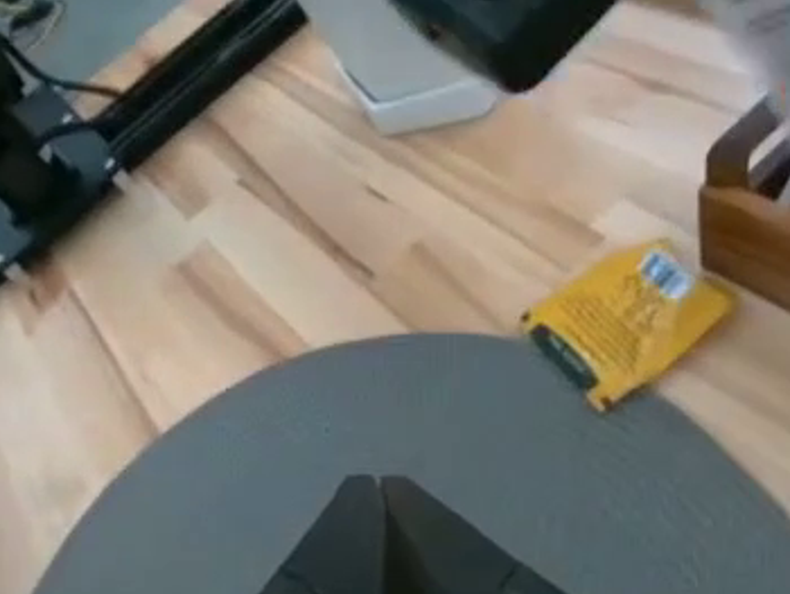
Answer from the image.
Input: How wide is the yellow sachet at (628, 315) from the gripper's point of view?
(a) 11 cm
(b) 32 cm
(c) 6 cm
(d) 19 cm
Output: (c) 6 cm
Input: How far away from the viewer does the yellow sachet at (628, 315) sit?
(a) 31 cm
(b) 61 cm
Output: (a) 31 cm
